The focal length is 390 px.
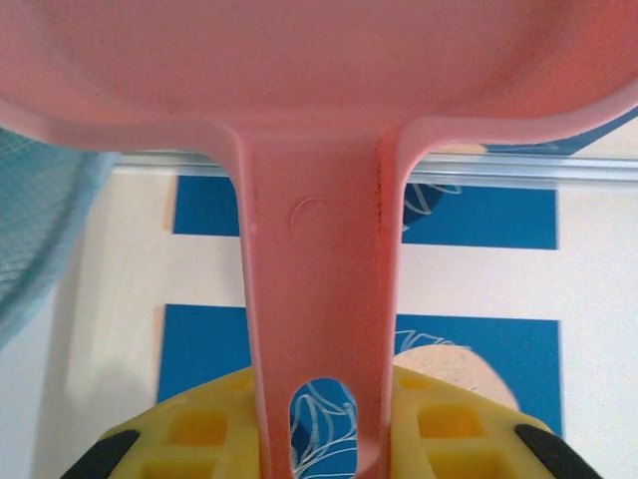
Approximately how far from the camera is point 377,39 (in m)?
0.090

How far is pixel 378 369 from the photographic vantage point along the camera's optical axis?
7.4 cm

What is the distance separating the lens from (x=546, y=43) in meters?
0.089

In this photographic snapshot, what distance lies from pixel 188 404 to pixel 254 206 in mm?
39

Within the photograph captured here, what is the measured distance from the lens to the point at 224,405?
0.073 meters

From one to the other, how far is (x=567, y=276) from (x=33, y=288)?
0.691 m

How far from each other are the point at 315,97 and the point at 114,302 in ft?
2.057

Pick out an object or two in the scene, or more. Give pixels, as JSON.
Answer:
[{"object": "dustpan", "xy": [319, 120]}]

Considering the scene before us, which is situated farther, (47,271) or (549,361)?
(549,361)

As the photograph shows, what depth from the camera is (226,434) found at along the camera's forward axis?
0.065 m

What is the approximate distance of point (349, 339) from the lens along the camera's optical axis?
73mm

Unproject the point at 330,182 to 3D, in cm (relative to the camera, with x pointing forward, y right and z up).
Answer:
(6.6, 0.2, 0.9)

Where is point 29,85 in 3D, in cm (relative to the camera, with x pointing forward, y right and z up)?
(7.0, -5.2, 2.8)

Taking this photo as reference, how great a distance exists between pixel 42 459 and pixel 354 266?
66.8cm

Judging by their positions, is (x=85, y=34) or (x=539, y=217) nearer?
(x=85, y=34)

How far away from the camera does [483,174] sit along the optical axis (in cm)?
62.3

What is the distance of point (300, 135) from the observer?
64 millimetres

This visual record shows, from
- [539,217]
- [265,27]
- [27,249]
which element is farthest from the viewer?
[539,217]
